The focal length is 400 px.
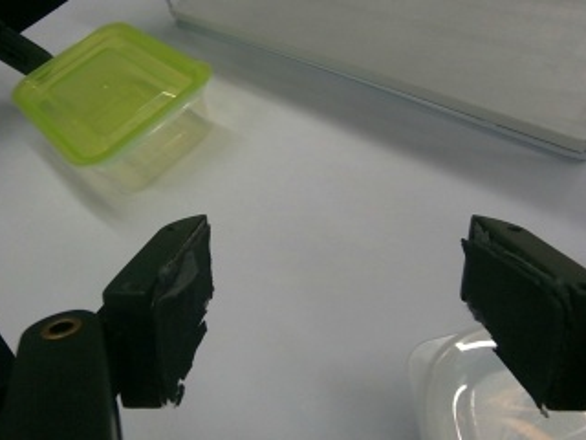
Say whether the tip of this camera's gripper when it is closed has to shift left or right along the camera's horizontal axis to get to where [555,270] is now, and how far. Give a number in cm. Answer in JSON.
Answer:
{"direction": "right", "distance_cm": 3.6}

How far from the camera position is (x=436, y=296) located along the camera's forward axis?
20.7 cm

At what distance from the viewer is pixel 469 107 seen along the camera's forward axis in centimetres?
25.7

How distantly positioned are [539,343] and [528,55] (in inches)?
10.33

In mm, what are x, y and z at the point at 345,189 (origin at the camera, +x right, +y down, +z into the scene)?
(34, -20, 257)

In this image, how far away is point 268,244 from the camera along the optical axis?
0.248 m

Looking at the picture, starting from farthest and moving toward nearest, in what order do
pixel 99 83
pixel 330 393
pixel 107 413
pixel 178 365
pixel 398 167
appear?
pixel 99 83, pixel 398 167, pixel 330 393, pixel 178 365, pixel 107 413

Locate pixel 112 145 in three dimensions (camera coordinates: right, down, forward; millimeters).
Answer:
(-121, -50, 270)

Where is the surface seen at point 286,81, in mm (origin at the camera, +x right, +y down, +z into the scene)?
(-5, -114, 328)

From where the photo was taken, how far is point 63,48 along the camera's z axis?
1.444 feet

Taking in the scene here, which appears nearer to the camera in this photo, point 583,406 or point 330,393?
point 583,406

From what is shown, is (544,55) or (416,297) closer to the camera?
(416,297)

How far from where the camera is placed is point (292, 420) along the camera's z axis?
0.192 metres

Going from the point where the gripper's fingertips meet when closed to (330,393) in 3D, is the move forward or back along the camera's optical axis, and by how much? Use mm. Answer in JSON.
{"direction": "forward", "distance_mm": 82}

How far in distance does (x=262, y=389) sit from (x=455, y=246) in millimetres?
129

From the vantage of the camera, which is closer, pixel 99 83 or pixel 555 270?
pixel 555 270

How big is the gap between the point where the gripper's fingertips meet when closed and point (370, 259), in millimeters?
121

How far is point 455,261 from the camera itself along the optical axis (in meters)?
0.215

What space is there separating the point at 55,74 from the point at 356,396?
32.1 cm

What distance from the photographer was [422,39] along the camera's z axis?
29.7 centimetres

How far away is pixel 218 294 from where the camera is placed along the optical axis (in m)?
0.238

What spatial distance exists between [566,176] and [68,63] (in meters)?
0.364

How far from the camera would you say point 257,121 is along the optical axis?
0.309 m

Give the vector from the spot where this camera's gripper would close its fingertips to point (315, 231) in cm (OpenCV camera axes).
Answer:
(0.2, 0.1, 13.3)

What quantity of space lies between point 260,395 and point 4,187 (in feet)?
0.929

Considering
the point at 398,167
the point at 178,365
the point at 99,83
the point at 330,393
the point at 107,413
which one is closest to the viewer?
the point at 107,413

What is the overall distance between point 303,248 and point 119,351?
0.574 ft
